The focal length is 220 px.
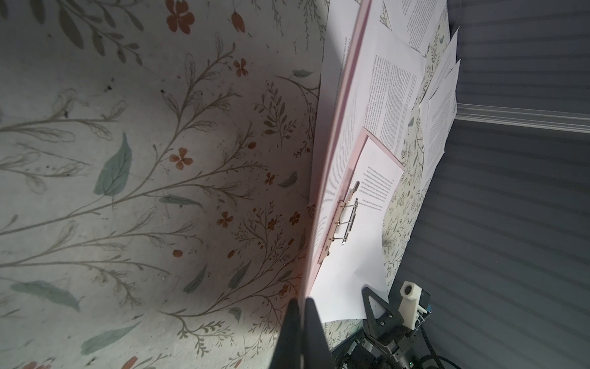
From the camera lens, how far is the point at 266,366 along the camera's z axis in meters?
0.31

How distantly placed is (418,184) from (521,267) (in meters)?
0.38

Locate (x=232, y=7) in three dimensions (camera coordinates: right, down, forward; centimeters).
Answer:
(-4.2, -11.1, 15.0)

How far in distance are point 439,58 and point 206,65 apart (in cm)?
52.2

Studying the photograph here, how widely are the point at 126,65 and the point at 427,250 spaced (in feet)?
2.98

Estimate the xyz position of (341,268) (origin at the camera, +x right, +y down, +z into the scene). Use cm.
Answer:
(8.6, 14.3, 40.1)

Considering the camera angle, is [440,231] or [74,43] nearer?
[74,43]

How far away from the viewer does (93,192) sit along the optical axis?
12.6 centimetres

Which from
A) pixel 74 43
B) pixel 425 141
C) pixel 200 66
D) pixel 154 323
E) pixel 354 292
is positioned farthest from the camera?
pixel 425 141

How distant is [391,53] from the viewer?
1.039 ft

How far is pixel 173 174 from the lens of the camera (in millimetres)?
153

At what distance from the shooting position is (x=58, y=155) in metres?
0.11

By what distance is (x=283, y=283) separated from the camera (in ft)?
0.93

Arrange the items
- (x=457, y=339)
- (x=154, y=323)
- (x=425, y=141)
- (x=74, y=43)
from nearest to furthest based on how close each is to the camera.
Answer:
1. (x=74, y=43)
2. (x=154, y=323)
3. (x=425, y=141)
4. (x=457, y=339)

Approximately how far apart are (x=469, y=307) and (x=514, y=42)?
0.69 metres

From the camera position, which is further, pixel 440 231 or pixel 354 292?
pixel 440 231

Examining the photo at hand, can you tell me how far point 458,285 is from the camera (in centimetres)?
70.4

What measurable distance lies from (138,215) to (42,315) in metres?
0.07

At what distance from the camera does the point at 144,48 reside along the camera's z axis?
124 millimetres

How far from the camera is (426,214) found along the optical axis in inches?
31.44

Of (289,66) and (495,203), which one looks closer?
(289,66)

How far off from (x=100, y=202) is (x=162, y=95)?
68 millimetres

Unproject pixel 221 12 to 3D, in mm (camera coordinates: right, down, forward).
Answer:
(-48, -105, 146)
